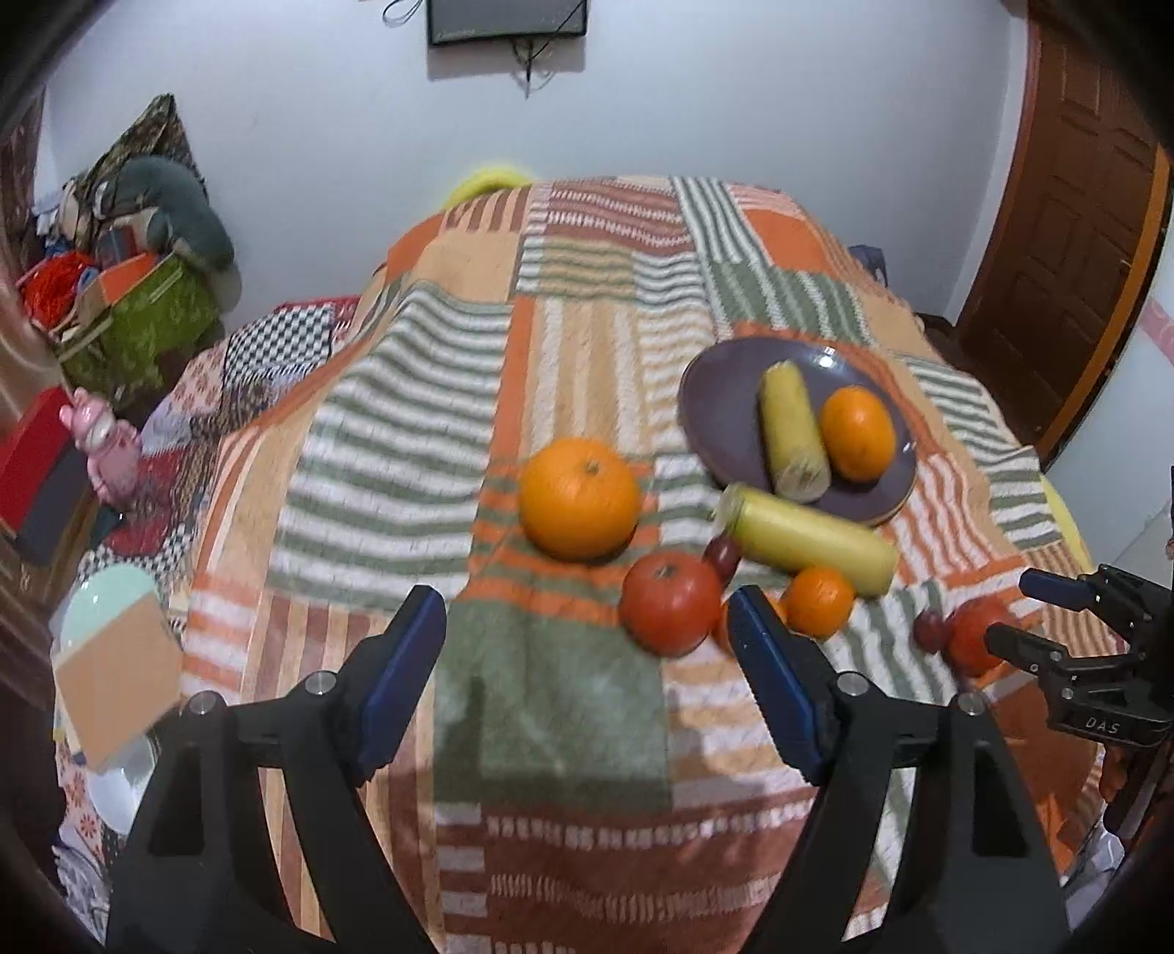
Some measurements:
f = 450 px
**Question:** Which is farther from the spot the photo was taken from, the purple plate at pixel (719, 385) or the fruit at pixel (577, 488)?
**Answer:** purple plate

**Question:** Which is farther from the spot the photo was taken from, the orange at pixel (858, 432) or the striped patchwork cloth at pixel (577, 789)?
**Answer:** orange

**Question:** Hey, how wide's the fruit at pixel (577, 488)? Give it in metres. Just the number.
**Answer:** 0.064

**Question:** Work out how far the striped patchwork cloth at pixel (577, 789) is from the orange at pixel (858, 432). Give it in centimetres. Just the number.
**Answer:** 25.5

